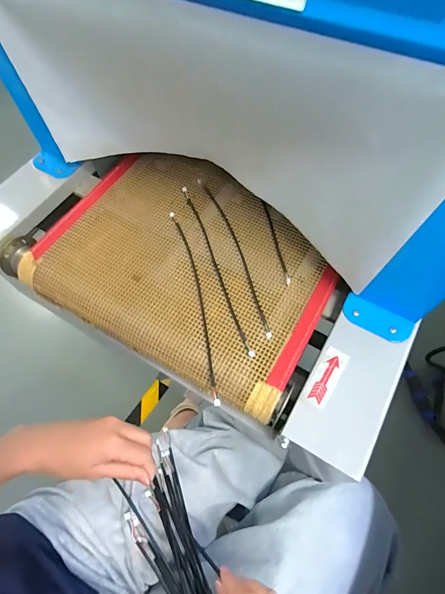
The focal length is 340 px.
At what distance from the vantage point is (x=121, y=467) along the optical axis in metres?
0.328

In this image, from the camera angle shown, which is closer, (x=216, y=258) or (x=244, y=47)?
(x=244, y=47)

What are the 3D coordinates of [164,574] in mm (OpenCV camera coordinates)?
(-61, 293, 361)

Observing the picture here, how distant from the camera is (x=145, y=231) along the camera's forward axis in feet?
1.637

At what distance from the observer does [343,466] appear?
0.332 meters

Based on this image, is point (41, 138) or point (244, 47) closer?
point (244, 47)

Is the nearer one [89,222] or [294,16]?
[294,16]

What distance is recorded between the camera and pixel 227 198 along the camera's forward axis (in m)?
0.525

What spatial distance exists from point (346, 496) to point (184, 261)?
0.368 metres

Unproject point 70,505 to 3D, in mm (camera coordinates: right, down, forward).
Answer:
(-175, 240, 393)

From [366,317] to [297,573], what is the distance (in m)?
0.291

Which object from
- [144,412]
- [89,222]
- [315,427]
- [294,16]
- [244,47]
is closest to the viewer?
[294,16]

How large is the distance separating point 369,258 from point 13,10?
443 mm

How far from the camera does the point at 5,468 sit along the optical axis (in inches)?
12.07

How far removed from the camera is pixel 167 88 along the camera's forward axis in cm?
30.3

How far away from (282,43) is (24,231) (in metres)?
0.434

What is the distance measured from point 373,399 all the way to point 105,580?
34.5 centimetres

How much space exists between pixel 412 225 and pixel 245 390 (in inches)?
9.21

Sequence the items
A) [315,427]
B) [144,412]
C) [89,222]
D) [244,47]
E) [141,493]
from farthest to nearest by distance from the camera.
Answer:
1. [144,412]
2. [89,222]
3. [141,493]
4. [315,427]
5. [244,47]

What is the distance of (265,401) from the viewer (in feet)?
1.230

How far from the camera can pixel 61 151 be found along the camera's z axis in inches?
20.93

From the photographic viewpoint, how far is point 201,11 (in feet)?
0.780

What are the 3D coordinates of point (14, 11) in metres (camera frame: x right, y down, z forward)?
(-0.212, -0.290, 0.348)
